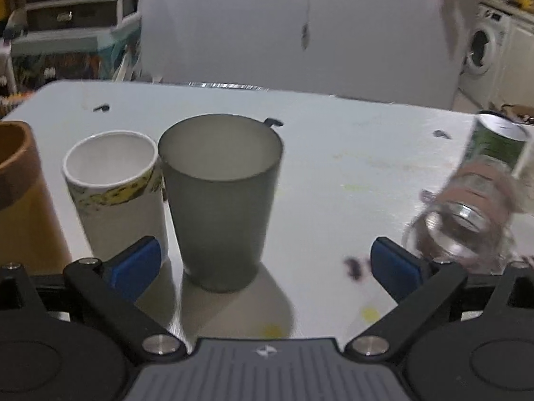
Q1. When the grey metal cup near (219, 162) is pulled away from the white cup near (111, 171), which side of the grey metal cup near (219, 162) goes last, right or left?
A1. left

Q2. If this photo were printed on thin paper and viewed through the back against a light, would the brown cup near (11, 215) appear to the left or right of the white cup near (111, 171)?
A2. right

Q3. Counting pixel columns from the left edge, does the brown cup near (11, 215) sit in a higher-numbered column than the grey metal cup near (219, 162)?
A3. no

